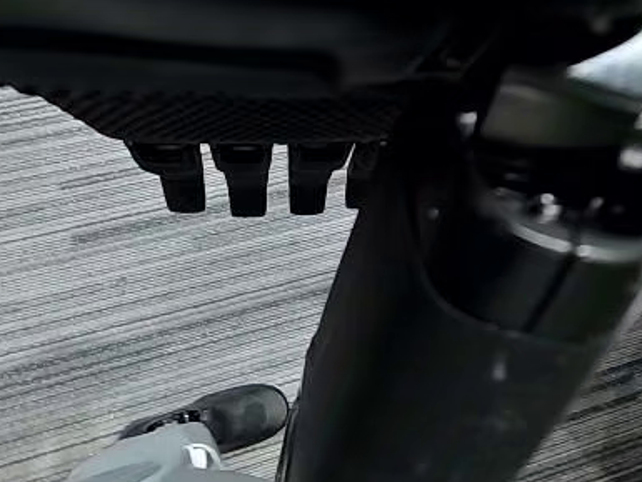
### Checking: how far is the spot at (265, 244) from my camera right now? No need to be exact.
It's 63 cm away.

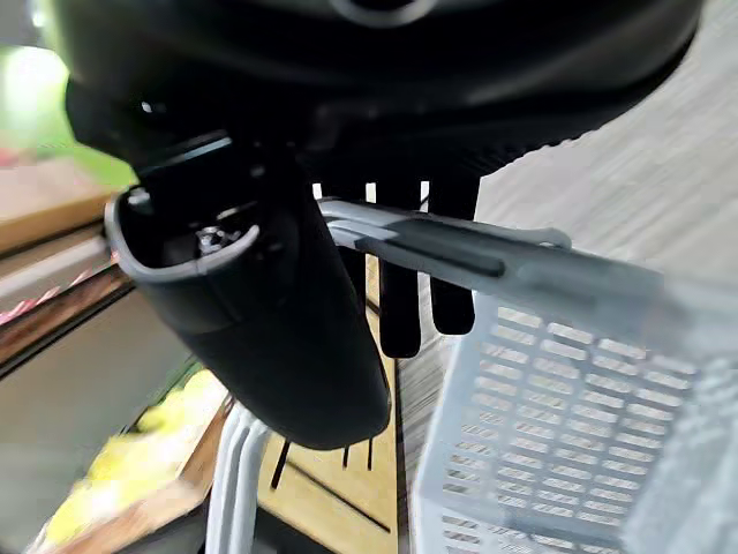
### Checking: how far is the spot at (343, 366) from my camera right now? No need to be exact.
It's 7 cm away.

